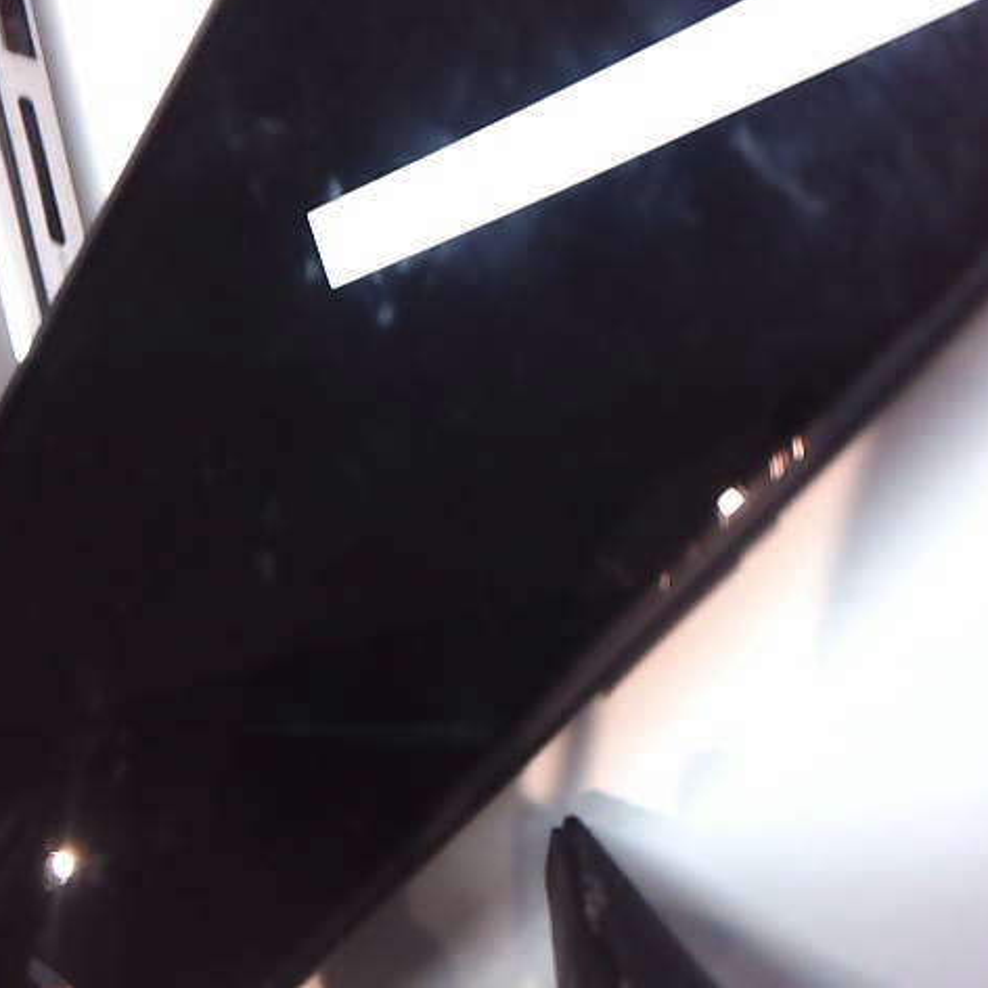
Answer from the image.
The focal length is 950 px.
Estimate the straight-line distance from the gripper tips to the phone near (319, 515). About 1.3 inches
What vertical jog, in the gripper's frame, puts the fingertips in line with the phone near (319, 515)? 1.0 inches up
